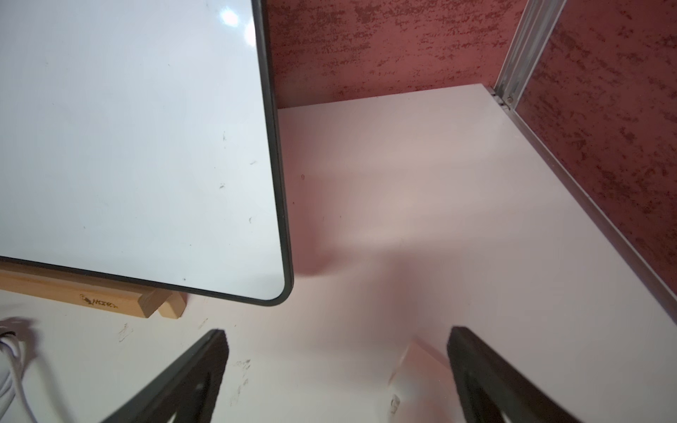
lateral move to align with the white board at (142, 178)	left by 13 cm
the wooden slat stand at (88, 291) horizontal offset from tool tip	left by 20 cm
required vertical end effector shift to the white board, wrist frame	up by 3 cm
the wooden slat stand depth along approach from the jaw tips	8 cm
remaining TCP advance to the white board	8 cm
